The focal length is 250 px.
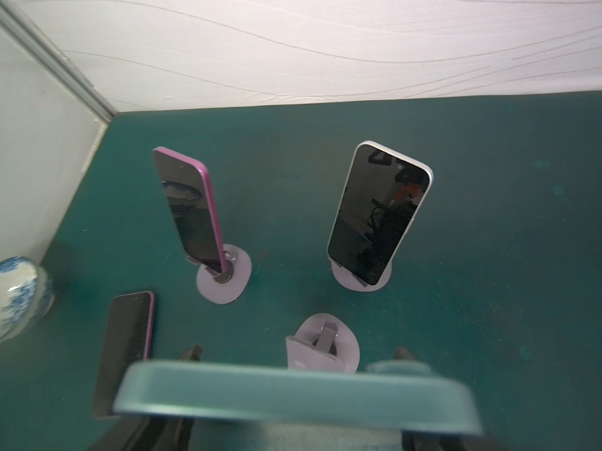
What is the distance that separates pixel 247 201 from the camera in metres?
0.437

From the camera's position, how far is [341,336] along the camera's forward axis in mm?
334

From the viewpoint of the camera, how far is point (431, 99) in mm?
467

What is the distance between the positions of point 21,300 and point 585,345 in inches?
29.69

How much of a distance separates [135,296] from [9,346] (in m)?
0.224

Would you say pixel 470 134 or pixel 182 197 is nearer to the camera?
pixel 182 197

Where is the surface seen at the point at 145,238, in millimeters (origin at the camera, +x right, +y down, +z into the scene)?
(-276, 20, 438)

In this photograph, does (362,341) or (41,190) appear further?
(41,190)

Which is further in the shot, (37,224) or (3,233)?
(37,224)

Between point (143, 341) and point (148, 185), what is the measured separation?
10.67 inches

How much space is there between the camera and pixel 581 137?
39.2 cm

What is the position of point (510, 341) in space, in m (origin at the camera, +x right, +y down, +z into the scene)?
(0.244, 0.127, 0.308)

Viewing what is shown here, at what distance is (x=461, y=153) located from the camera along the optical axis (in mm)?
413

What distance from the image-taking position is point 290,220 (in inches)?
16.15

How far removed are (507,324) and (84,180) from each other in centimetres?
76.0

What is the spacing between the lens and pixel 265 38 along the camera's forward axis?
0.407 meters

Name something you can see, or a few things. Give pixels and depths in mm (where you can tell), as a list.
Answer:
- teal phone (297, 394)
- empty lilac stand (346, 339): 332 mm
- white phone (376, 214): 251 mm
- pink phone (191, 211): 261 mm

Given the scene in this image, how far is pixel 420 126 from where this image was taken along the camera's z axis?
447 millimetres
